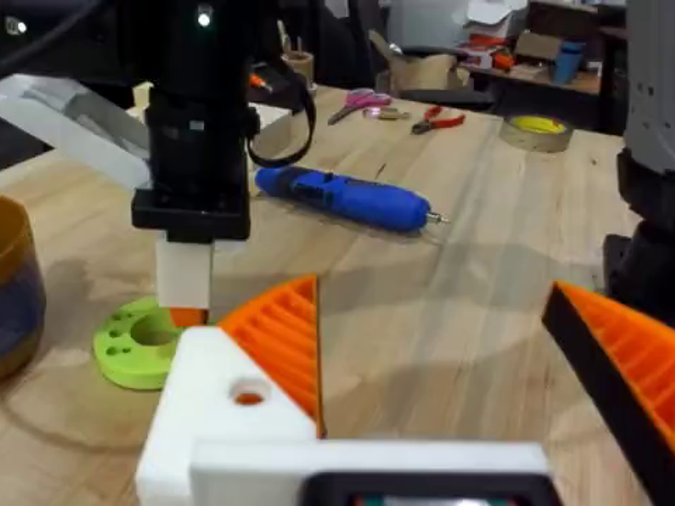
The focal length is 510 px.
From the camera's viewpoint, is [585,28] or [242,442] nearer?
[242,442]

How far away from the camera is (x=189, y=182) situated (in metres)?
0.29

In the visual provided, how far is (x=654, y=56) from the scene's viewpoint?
346 mm

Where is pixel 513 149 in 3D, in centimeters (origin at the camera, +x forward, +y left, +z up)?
(80.5, -27.1, 15.9)

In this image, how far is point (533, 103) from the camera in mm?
2420

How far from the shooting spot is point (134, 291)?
1.447 ft

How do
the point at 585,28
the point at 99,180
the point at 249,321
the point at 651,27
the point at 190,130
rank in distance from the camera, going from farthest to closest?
1. the point at 585,28
2. the point at 99,180
3. the point at 651,27
4. the point at 190,130
5. the point at 249,321

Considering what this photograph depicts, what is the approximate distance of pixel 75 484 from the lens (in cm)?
28.9

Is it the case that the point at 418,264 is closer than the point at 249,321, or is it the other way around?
the point at 249,321

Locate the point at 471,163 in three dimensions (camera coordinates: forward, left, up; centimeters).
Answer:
(74.3, -19.1, 12.7)

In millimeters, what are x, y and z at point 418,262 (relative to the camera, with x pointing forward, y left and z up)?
(515, -80, -9)

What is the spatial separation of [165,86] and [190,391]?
0.628 feet

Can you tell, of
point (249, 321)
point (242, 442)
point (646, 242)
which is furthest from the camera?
point (646, 242)

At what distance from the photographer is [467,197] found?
2.126ft

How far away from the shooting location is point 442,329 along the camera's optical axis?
0.43 meters

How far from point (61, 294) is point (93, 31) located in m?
0.27

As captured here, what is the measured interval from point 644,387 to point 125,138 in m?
0.29

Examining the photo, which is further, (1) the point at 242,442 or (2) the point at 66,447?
(2) the point at 66,447

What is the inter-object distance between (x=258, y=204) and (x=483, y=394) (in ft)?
1.10

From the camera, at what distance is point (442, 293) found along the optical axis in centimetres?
47.5

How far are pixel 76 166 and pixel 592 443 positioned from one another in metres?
0.63

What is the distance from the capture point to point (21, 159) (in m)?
2.59

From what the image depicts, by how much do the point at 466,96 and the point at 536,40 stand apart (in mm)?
1405
